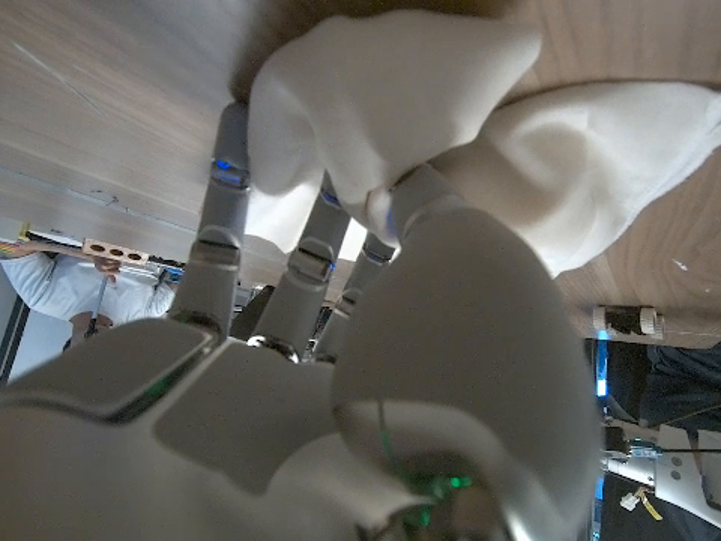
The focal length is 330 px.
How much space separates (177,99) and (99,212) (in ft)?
0.749

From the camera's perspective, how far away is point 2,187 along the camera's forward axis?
28.1 cm

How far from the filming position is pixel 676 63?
0.083 metres

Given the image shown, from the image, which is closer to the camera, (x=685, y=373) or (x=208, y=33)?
(x=208, y=33)

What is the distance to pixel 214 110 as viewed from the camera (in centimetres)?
13.8

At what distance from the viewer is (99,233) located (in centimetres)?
38.6

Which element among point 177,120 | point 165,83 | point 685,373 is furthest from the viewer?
point 685,373

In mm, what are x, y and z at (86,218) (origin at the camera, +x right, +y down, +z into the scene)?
(-251, -44, 333)

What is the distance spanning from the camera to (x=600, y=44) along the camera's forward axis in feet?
0.270

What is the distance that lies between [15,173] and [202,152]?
0.552 ft

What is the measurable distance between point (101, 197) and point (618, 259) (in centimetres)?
38.3

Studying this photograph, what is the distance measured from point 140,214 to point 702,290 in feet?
1.569

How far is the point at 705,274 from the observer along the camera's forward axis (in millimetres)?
226

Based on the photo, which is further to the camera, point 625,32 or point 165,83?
point 165,83

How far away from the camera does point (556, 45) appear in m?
0.085

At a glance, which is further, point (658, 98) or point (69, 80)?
point (69, 80)

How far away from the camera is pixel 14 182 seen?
0.872 ft

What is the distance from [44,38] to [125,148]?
0.222ft

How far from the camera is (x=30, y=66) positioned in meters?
0.133

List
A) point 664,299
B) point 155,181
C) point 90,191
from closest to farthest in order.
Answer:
point 155,181 → point 90,191 → point 664,299

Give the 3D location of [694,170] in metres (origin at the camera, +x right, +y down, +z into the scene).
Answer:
(0.132, -0.036, 0.121)

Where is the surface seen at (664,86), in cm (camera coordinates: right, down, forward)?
(8.7, -4.9, 8.9)
